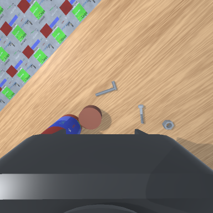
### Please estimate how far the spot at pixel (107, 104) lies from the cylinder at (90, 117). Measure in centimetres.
They're about 5.1 centimetres apart.

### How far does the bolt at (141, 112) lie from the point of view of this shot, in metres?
It's 0.246 metres away.

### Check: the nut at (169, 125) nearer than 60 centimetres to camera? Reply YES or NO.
YES

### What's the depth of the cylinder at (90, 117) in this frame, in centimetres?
I'd say 22.9 centimetres.

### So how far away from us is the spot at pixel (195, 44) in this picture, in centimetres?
It's about 22.3 centimetres away.

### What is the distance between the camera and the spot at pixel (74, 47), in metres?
0.220 metres or so.

